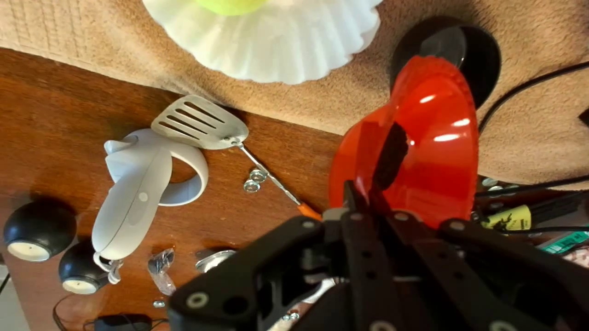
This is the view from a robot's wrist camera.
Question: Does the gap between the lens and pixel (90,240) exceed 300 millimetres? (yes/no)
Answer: yes

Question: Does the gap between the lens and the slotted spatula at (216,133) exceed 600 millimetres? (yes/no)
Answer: no

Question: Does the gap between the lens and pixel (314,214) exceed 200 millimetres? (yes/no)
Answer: yes

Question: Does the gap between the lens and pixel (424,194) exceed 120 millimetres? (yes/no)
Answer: yes

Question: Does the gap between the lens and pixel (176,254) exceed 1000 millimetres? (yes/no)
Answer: no

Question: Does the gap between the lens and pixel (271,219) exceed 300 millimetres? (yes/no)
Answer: yes

